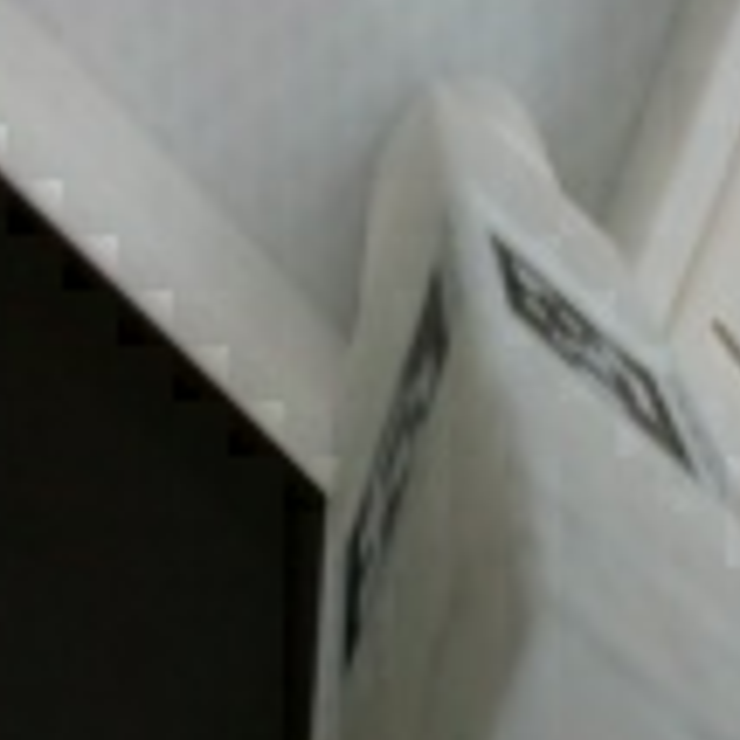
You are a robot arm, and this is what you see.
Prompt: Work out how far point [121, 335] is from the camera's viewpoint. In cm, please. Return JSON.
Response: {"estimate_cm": 19.4}

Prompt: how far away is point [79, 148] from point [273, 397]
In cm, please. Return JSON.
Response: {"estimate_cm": 3.6}

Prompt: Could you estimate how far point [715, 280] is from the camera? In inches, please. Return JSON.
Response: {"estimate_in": 6.3}

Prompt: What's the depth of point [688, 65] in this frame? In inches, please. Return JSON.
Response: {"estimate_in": 6.5}

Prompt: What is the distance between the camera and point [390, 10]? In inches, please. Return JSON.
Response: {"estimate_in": 7.1}

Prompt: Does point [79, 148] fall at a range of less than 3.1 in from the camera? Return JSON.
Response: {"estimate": false}

